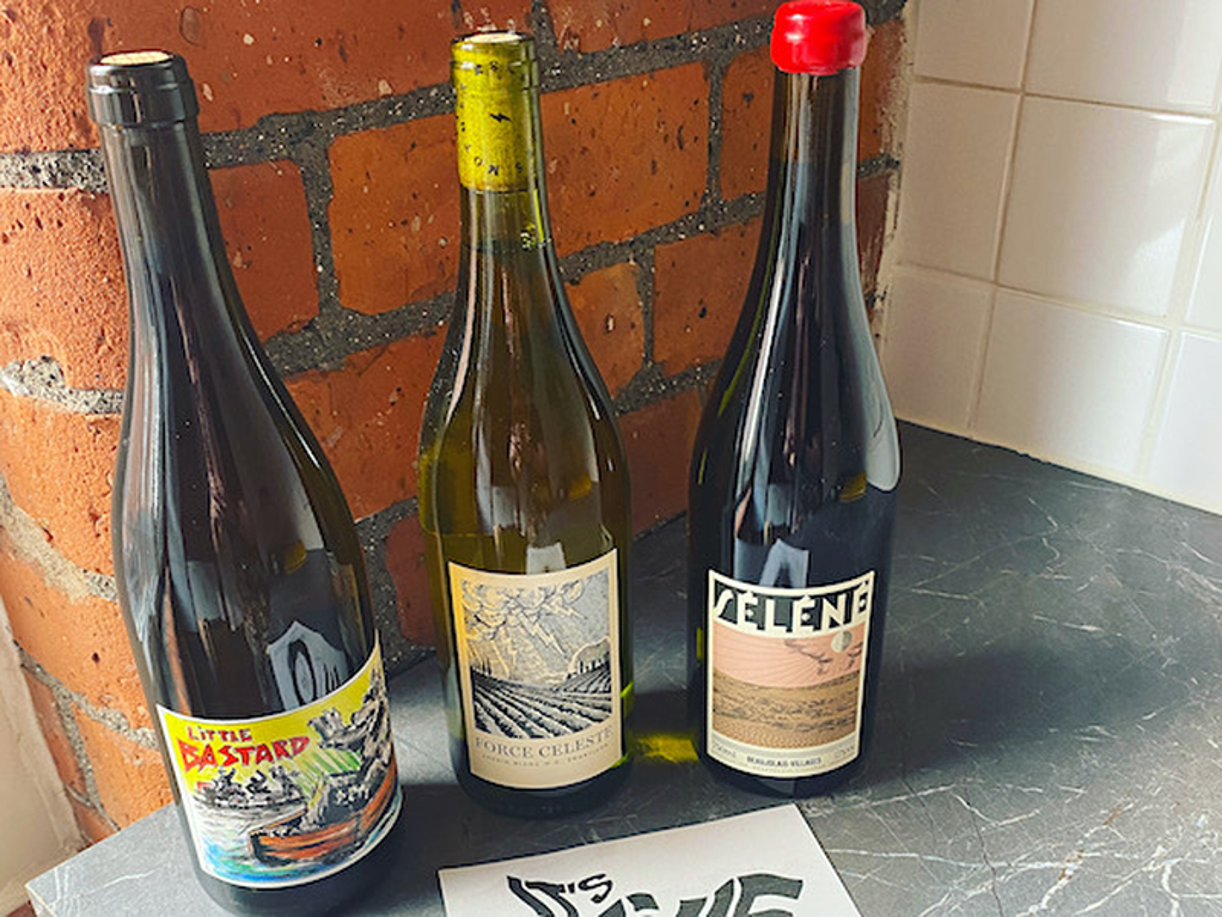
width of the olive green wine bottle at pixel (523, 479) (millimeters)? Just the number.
74
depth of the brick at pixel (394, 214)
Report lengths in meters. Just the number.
0.683
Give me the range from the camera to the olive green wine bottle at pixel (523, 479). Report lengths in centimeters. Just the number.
65.3
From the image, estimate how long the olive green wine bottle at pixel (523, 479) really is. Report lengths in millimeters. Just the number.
287
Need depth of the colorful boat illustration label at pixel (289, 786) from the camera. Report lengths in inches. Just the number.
23.3
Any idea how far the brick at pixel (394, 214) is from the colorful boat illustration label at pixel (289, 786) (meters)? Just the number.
0.225
